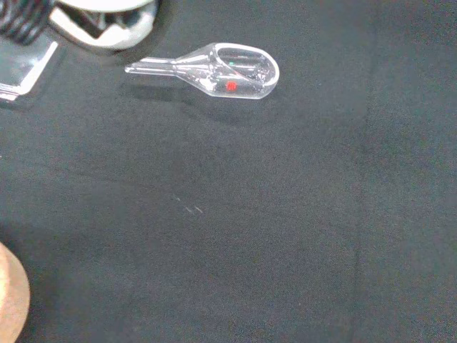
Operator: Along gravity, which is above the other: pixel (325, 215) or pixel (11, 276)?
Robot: It's pixel (11, 276).
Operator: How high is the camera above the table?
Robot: The camera is at 24.3 cm.
